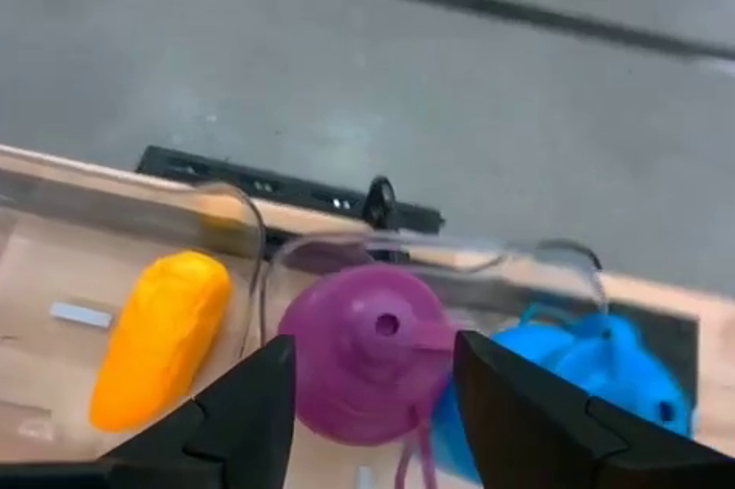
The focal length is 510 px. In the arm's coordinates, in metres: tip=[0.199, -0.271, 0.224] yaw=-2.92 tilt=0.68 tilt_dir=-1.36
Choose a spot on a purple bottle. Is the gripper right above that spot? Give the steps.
Purple bottle: pixel (369, 355)
Spot straight below the gripper: (374, 376)
Offset right in the picture ~ -0.002 m
Offset up in the picture ~ 0.007 m
Picture right, in the arm's axes = (cos(yaw), sin(yaw)) = (cos(-2.92), sin(-2.92)) = (-0.976, -0.220)
Picture up, in the arm's axes = (-sin(yaw), cos(yaw)) = (0.220, -0.976)
Move = offset right * picture right + offset up * picture up = -0.002 * (-0.976, -0.220) + 0.007 * (0.220, -0.976) = (0.003, -0.006) m
New position = tip + move = (0.199, -0.271) + (0.003, -0.006) = (0.202, -0.277) m
Distance to move = sqrt(0.003**2 + (-0.006)**2) = 0.007 m
Lined up (within 0.02 m)? 0.007 < 0.02, so yes
